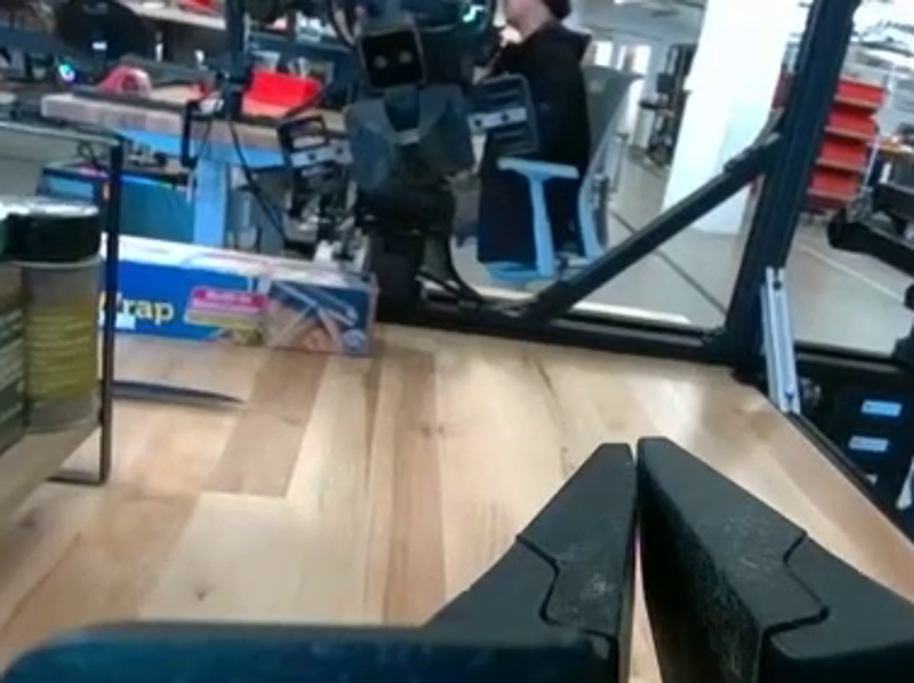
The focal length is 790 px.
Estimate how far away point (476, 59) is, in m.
0.595
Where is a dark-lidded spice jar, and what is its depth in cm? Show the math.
Pixel: (54, 224)
Endpoints: (49, 200), (70, 424)
Size in the image = √((70 - 49)² + (424 - 200)²) = 225 px
Real size ≈ 10.8 cm
Distance from the camera = focal length × real size / size in the image = 790 × 10.8 / 225 = 37.9 cm
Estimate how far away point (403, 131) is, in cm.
54.5
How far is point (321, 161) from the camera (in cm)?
57.0
